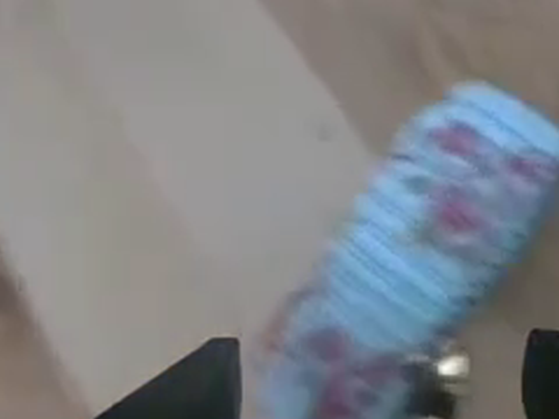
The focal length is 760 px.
Tell me the distance from the viewpoint to the surface at (75, 91).
It's roughly 0.193 meters from the lens.
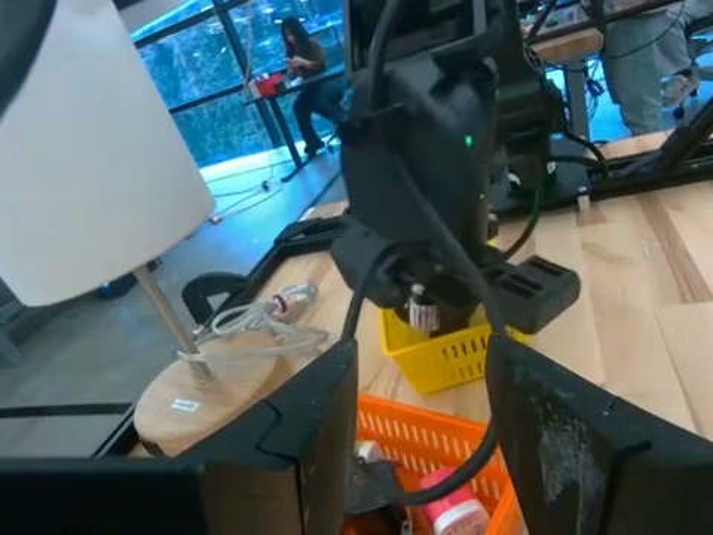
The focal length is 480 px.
Tell me the distance from the viewpoint to the surface at (97, 345).
It's roughly 3.009 meters from the lens.
